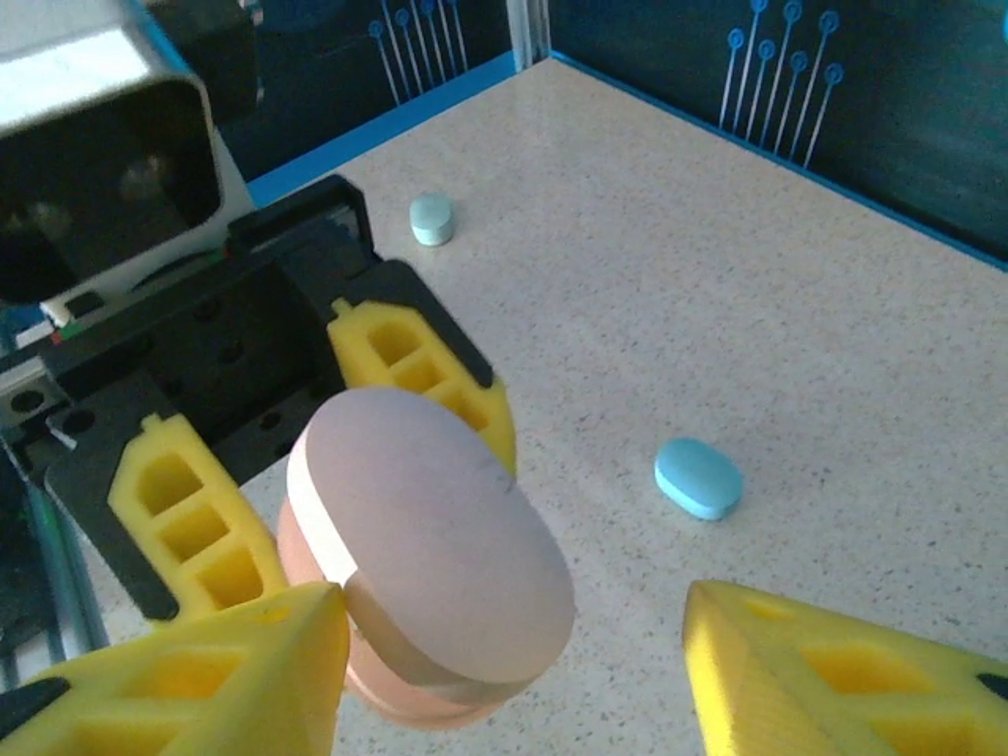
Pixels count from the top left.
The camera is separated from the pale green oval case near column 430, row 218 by 60 cm.
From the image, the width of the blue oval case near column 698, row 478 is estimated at 6 cm.
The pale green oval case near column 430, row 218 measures 4 cm across.
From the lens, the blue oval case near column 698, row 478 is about 40 cm away.
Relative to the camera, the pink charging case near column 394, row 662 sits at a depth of 9 cm.
